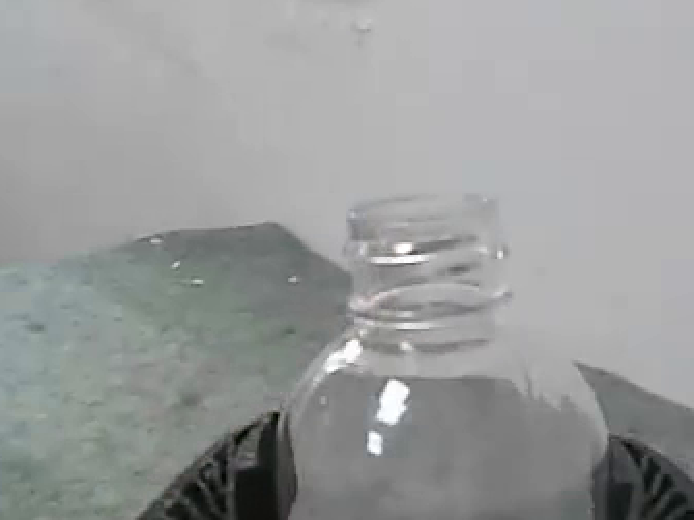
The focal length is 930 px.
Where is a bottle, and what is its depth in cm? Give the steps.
Pixel: (442, 450)
Endpoints: (291, 479), (604, 474)
Apparent size = √((604 - 291)² + (479 - 474)²) = 313 px
Real size ≈ 4.0 cm
Distance from the camera = focal length × real size / apparent size = 930 × 4.0 / 313 = 11.9 cm
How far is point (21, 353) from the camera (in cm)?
60.7
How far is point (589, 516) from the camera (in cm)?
11.9
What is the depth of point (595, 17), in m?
0.58
